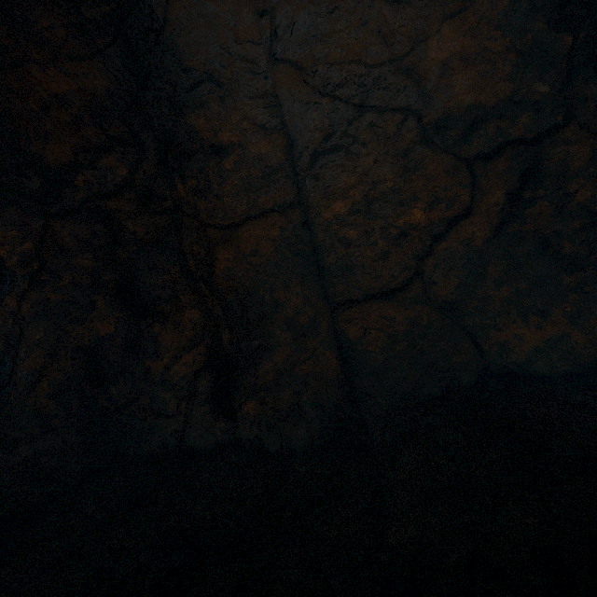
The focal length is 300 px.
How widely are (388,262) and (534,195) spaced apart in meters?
1.83

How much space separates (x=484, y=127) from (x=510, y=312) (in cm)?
209

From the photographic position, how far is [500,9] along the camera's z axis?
309 centimetres

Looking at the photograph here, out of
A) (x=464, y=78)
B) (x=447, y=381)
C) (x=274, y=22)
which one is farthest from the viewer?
(x=464, y=78)

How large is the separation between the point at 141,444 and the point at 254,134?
12.2 feet

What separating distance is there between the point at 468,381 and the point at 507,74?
339 centimetres

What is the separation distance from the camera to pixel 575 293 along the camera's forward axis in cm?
323

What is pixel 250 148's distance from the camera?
134 inches

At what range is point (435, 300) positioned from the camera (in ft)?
10.9

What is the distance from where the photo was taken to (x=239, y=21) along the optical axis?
9.83ft

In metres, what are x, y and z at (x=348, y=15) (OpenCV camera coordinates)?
(0.49, -2.79, 2.94)

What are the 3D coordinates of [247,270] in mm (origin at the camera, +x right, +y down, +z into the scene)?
(-585, -328, 3438)

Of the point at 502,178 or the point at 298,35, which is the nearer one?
the point at 298,35

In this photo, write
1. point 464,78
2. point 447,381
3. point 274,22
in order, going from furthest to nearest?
point 464,78
point 274,22
point 447,381

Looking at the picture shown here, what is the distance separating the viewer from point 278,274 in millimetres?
3451

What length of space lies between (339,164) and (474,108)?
1641 millimetres

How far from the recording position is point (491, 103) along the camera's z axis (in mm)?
3350

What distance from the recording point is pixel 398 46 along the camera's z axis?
3.05 meters

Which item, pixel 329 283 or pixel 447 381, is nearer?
pixel 447 381

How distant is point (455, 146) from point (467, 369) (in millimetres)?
2420

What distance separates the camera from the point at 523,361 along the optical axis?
307cm

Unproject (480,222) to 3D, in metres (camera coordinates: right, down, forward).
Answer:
(2.03, -0.85, 3.33)

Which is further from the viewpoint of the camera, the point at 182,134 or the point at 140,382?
the point at 140,382
